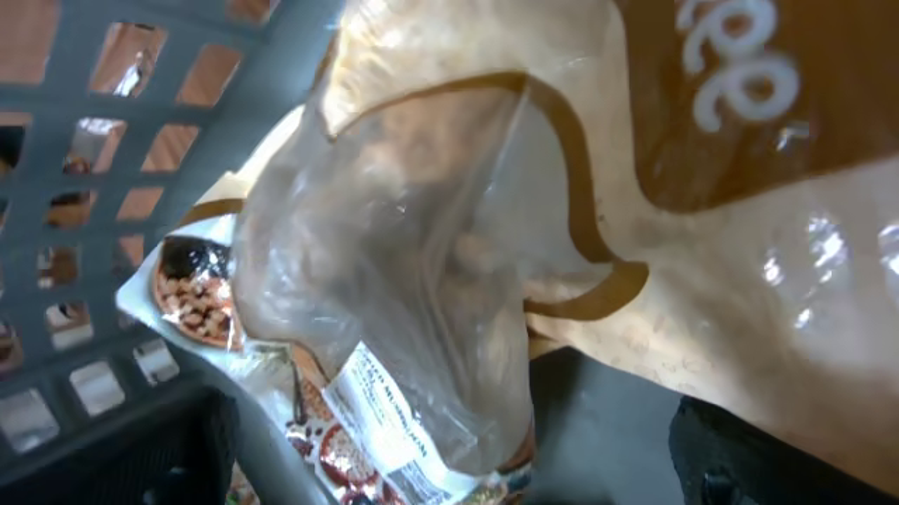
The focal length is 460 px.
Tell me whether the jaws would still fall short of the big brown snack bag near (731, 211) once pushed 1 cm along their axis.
Yes.
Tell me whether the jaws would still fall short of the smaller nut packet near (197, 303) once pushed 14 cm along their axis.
No.
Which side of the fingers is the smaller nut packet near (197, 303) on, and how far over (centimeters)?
8.5 cm to the left.
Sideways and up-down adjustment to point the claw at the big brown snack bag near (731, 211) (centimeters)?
Adjust 6.4 cm to the right and 3.6 cm up.
